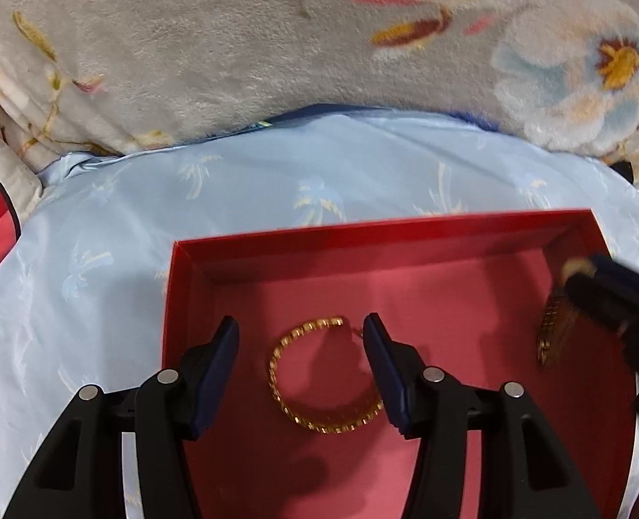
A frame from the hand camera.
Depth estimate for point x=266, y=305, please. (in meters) I'd say 0.147 m.
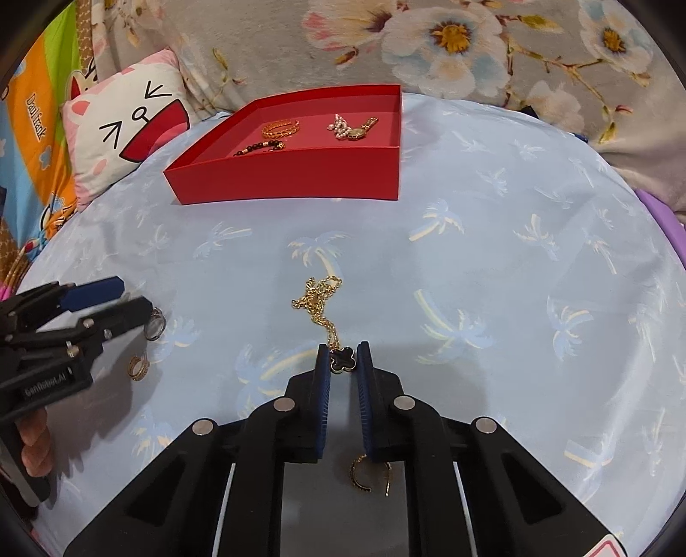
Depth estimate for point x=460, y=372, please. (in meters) I'd say 0.115 m.
